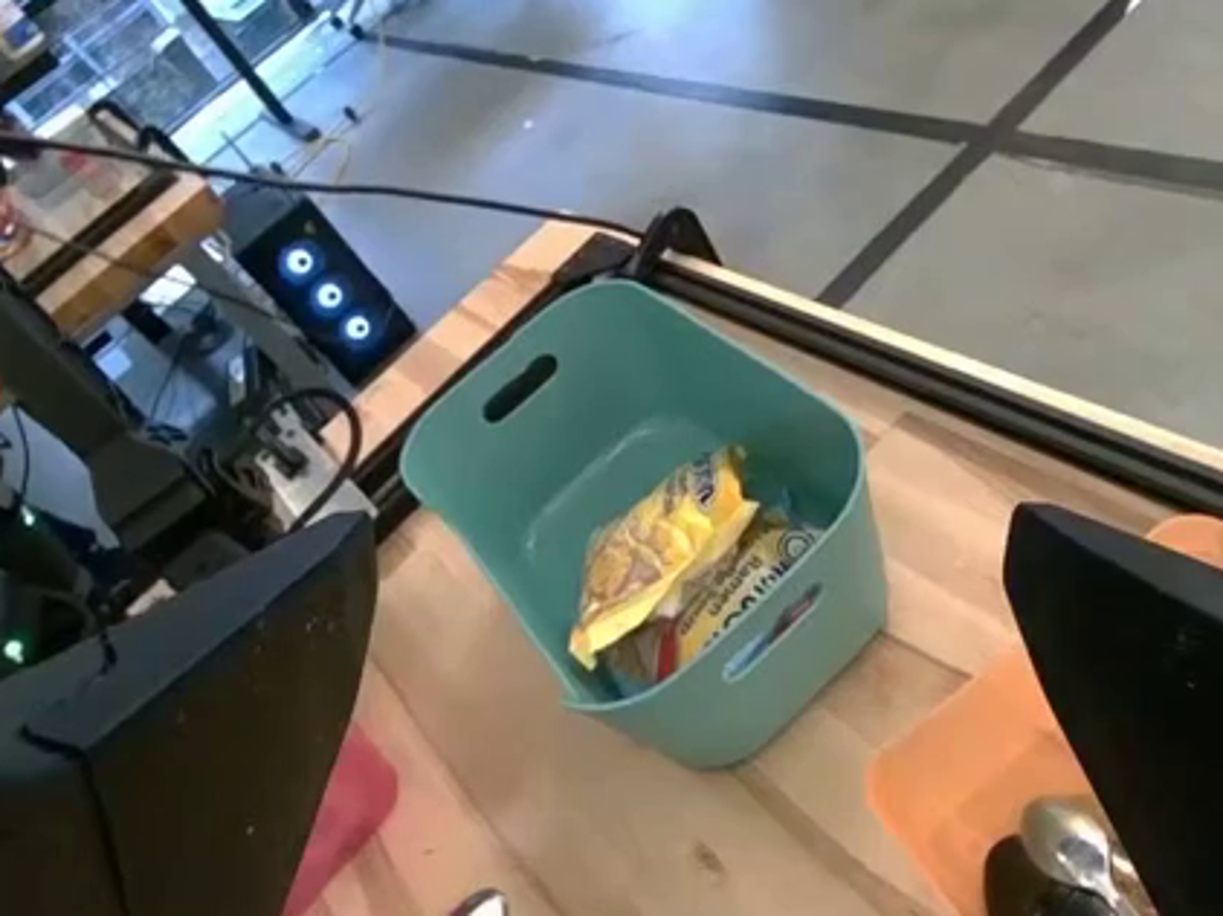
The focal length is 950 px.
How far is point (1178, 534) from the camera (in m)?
0.391
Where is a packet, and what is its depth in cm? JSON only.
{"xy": [659, 549], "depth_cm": 48.6}
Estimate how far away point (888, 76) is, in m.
2.387
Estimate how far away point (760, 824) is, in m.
0.456
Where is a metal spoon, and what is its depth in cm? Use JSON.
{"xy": [1065, 836], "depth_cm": 38.3}
